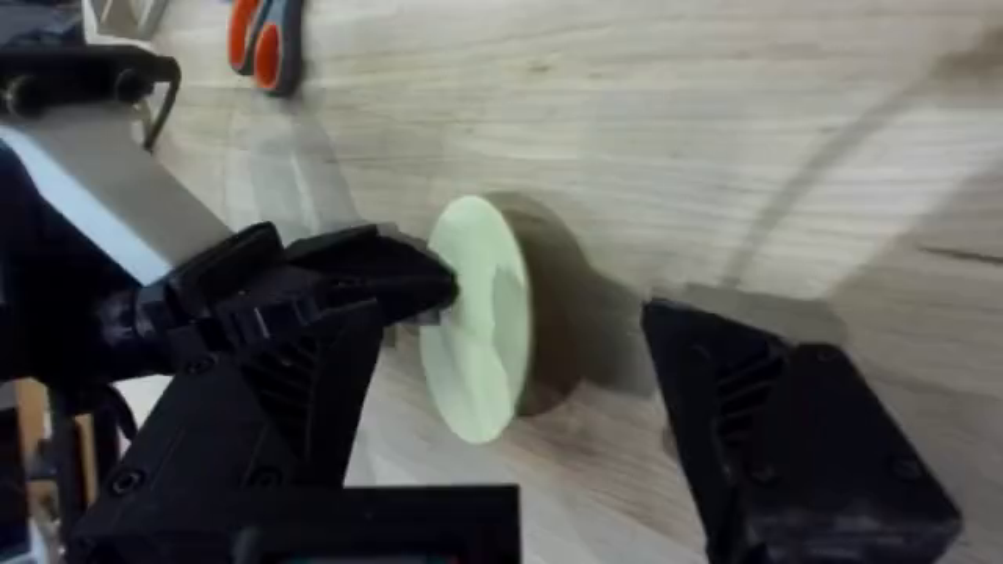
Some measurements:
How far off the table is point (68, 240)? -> 5.4 inches
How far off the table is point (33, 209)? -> 5.9 inches
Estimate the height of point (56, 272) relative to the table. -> 5.6 inches
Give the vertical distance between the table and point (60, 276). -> 5.6 inches
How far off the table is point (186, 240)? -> 3.8 inches
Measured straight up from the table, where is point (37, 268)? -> 5.9 inches
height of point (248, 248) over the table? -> 2.9 inches
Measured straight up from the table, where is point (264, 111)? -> 0.0 inches
